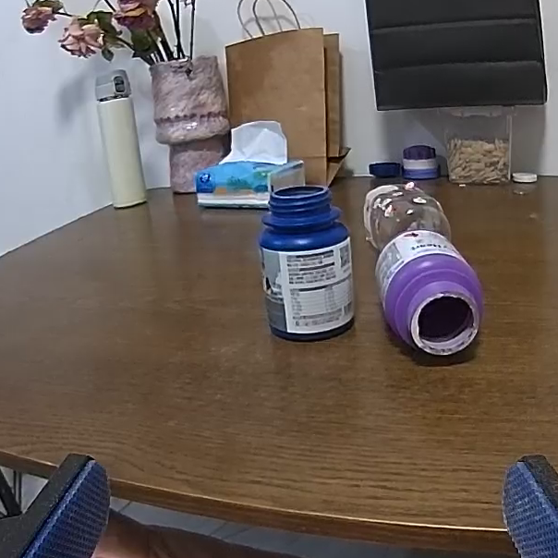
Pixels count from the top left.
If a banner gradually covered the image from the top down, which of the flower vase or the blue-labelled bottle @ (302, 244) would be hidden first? the flower vase
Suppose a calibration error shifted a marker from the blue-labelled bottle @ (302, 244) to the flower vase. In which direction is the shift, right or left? left
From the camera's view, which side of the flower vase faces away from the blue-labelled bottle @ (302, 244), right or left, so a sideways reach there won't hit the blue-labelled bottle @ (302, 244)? left
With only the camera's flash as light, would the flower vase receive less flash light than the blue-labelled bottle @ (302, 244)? yes
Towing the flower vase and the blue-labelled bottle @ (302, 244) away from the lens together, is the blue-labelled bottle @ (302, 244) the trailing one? yes
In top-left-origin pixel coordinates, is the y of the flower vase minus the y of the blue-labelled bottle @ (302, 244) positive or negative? negative
